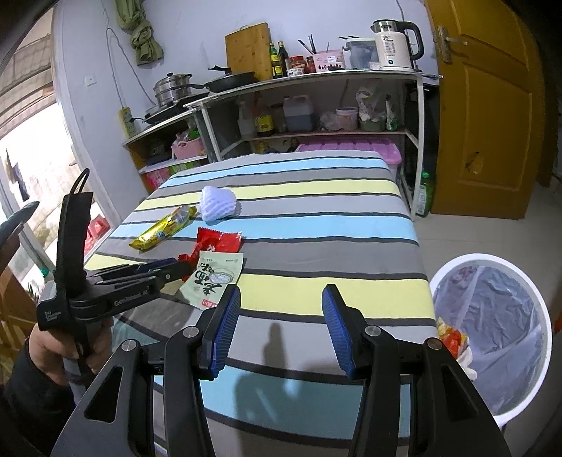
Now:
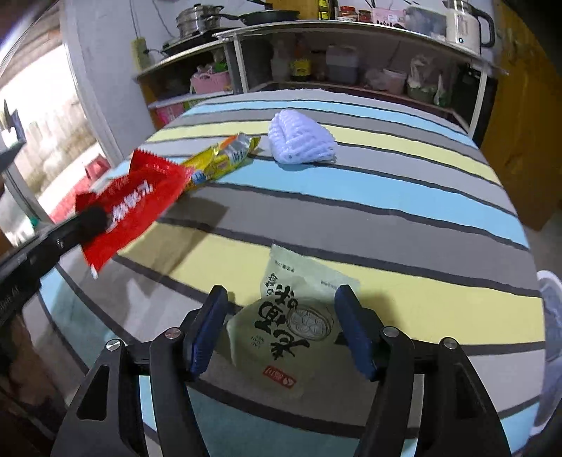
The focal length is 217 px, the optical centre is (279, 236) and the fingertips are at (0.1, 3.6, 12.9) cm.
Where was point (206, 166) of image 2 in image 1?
[164, 228]
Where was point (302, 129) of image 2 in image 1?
[211, 199]
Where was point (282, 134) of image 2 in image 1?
[202, 203]
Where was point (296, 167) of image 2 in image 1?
[214, 222]
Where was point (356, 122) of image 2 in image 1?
[270, 178]
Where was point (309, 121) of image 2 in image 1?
[219, 191]
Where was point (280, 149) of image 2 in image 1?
[202, 213]
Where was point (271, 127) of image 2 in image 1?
[200, 198]
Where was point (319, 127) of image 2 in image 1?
[226, 193]
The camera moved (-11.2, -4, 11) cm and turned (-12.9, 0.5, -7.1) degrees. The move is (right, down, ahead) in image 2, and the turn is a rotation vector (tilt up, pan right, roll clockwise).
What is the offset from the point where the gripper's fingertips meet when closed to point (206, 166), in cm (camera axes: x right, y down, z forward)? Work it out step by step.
Same point in image 1: (164, 228)
Lens distortion: too large to triangulate
Depth by eye ≈ 18.8 cm
Right of the camera ≈ -6.9 cm
Down from the camera ≈ -6.5 cm
From the fingertips = (right, down, depth) - fingertips = (-6.9, -6.5, 18.8) - (0.1, 3.6, 12.9) = (-7.0, -10.1, 5.9) cm
Between the fingers? no
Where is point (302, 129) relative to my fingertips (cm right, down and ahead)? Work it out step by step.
Same point in image 1: (211, 199)
Lens distortion: too large to triangulate
Depth by eye ≈ 17.7 cm
Right of the camera ≈ 2.1 cm
Down from the camera ≈ -9.6 cm
From the fingertips = (right, down, depth) - fingertips = (2.1, -9.6, 17.7) - (0.1, 3.6, 12.9) = (2.0, -13.2, 4.8) cm
Between the fingers? no
